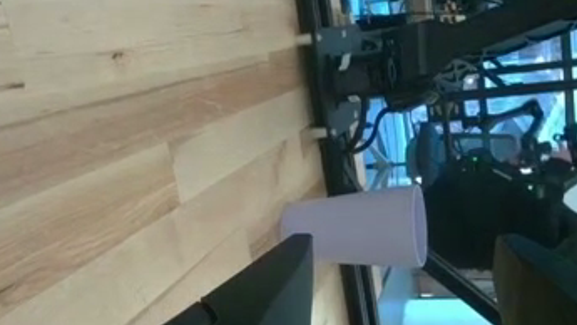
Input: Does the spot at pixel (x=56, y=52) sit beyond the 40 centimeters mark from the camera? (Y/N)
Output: N
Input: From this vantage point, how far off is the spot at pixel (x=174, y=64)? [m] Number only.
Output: 0.387
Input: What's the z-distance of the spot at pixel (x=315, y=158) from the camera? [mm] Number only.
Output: 635
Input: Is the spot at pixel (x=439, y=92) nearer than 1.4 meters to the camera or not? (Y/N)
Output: Y
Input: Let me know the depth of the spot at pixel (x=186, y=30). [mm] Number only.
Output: 404
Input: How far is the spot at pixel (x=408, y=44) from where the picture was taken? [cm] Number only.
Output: 58.5
